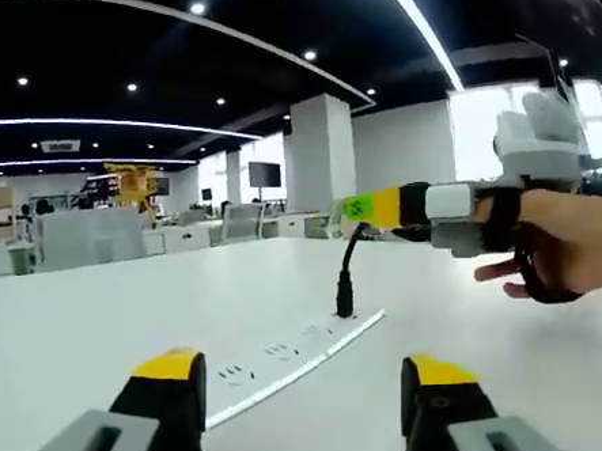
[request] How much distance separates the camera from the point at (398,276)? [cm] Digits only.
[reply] 40.9
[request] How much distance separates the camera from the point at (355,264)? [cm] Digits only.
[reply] 51.3
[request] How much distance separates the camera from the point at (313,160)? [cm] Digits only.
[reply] 430.1
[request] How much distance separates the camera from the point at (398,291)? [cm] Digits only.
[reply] 34.2
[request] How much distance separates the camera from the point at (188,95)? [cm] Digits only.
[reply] 390.9
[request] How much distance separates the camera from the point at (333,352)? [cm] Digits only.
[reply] 20.6
